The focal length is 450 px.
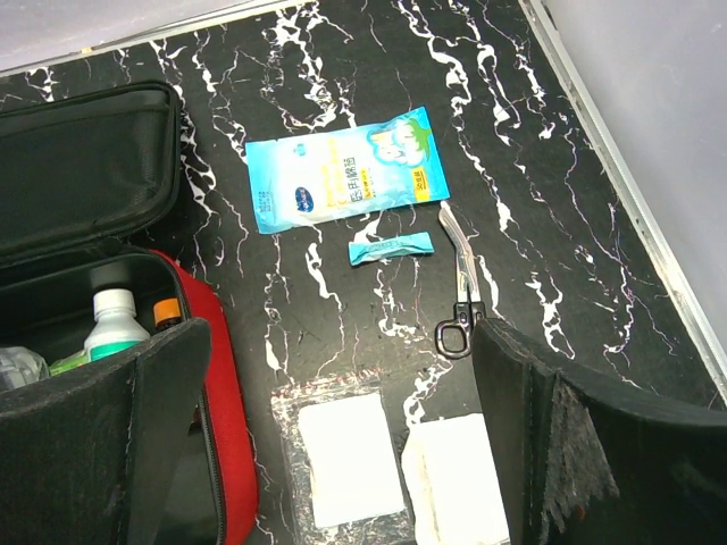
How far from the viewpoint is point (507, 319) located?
38.2 cm

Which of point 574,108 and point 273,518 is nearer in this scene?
point 273,518

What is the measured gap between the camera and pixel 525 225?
0.407 m

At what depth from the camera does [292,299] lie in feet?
1.276

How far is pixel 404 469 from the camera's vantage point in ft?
1.131

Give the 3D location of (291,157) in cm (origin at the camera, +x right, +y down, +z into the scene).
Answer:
(-6.8, -11.1, 41.5)

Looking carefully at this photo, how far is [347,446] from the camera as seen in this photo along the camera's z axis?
35.0cm

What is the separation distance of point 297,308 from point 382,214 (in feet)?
0.379

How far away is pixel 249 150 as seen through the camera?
42.5 cm

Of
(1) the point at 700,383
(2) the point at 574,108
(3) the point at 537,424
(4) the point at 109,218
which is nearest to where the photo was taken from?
(3) the point at 537,424

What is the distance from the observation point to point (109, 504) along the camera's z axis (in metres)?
0.088

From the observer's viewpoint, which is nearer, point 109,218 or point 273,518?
point 109,218

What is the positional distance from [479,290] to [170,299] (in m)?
0.255

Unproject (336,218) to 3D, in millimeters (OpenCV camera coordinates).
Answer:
(-25, -53, 408)

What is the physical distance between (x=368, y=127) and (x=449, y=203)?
10.4 cm

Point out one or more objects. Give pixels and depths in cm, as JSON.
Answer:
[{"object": "blue wipes pack", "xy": [347, 170], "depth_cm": 40.6}, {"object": "small teal sachet", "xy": [392, 246], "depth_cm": 39.5}]

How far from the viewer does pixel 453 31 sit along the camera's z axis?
0.471 m

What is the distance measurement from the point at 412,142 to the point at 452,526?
32.4cm
